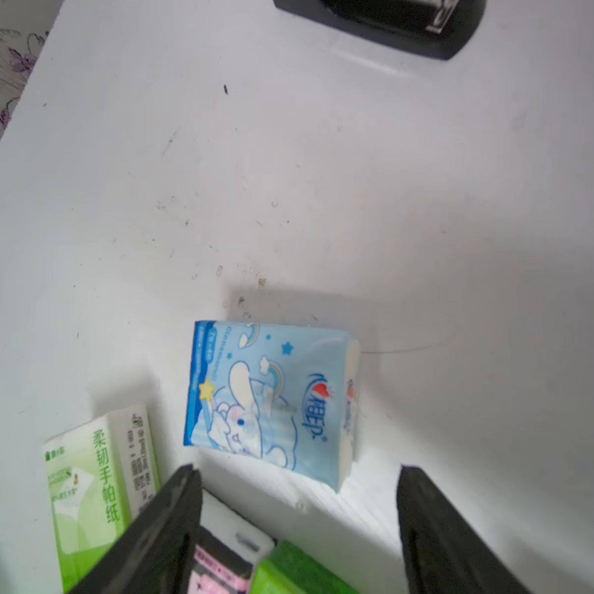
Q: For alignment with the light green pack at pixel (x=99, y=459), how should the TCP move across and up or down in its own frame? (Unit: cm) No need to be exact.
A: left: 9 cm; down: 5 cm
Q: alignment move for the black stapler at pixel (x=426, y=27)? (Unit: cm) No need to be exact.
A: right: 5 cm; up: 12 cm
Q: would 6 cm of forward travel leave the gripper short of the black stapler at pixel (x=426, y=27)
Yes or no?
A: yes
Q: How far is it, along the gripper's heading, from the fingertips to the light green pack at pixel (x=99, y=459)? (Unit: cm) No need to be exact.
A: 5 cm
